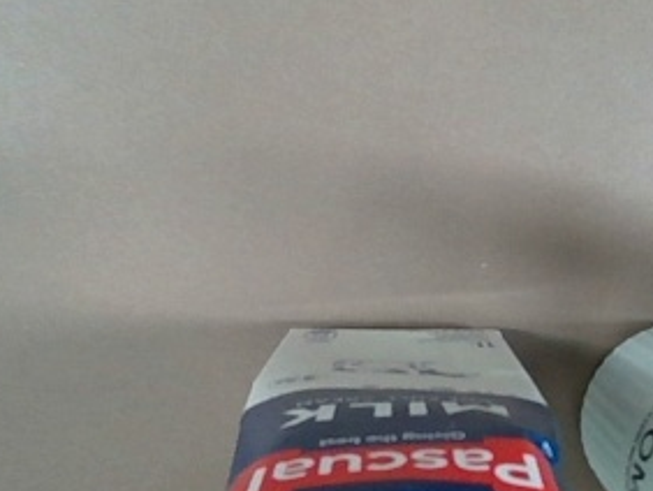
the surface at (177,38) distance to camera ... 32 centimeters.
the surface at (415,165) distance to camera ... 33 centimeters.
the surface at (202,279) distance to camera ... 33 centimeters.
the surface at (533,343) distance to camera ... 33 centimeters.
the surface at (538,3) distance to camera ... 32 centimeters.
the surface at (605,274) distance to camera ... 33 centimeters.
